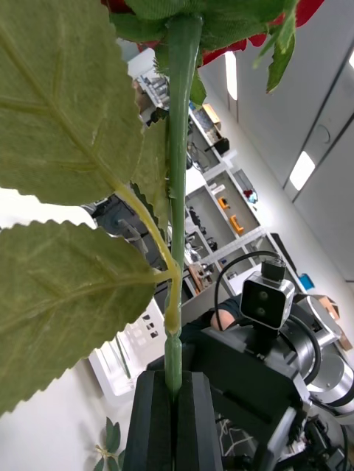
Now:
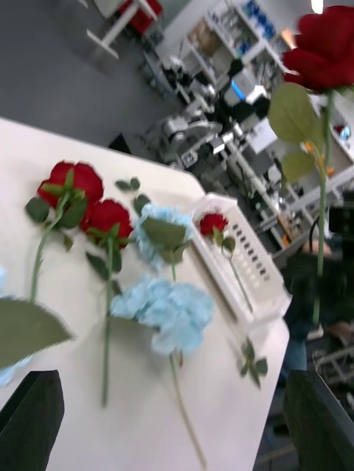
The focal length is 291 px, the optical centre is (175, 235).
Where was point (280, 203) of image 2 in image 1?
[192, 254]
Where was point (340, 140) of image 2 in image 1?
[249, 203]
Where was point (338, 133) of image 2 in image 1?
[247, 197]
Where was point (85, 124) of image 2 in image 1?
out of view
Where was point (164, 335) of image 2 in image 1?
out of view
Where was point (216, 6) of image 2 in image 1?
[149, 72]
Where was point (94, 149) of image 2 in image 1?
out of view
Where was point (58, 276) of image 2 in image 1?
out of view
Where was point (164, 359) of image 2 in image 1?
out of view
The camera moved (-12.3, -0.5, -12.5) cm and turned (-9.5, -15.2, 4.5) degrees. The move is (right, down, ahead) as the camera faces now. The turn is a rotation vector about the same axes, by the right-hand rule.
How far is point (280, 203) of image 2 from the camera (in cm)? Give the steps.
Match in image 1: (192, 254)
Lens distortion: small
Without the rotation = (192, 254) rotated by (9.5, 15.2, -4.5) degrees = (273, 200)
Shift in x = 273 − 280 = -7 px, too small to triangulate
Estimated depth ≈ 298.1 cm
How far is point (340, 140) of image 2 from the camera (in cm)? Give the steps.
Match in image 1: (249, 203)
Lens distortion: small
Without the rotation = (249, 203) rotated by (9.5, 15.2, -4.5) degrees = (339, 136)
Shift in y = 136 − 140 = -4 px, too small to triangulate
Estimated depth ≈ 485.0 cm
